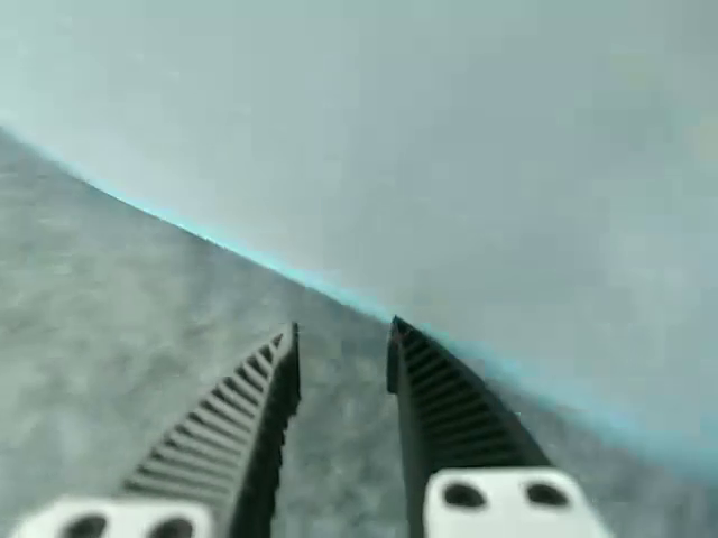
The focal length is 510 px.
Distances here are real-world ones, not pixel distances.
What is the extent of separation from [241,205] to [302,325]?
0.140ft

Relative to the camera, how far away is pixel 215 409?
0.325 ft

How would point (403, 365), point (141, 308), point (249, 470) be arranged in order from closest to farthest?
point (249, 470)
point (403, 365)
point (141, 308)

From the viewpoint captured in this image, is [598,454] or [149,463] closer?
[149,463]

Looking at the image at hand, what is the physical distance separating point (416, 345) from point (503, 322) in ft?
0.118

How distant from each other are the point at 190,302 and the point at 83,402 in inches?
1.75

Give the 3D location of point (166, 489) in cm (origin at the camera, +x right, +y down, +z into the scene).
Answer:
(-3.0, 3.4, 8.0)

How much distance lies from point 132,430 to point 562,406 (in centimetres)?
12.7

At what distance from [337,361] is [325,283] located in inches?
0.98

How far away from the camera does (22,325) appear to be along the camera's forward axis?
0.169 metres

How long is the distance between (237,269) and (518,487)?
12.0 centimetres

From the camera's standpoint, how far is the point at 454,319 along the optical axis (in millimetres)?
145

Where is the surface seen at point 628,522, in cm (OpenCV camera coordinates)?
(7.6, 7.0, 14.2)

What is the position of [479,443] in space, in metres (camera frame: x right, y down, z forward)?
(0.021, 0.029, 0.085)

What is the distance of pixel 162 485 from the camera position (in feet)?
0.265

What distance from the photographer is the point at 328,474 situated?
14.9cm

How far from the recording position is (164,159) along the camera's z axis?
0.541ft

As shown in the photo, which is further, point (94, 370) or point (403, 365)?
point (94, 370)

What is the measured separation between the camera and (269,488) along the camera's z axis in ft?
0.324

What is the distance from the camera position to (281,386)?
111 mm

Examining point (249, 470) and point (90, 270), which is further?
point (90, 270)

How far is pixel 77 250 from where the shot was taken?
177mm

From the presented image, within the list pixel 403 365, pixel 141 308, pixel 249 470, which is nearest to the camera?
pixel 249 470
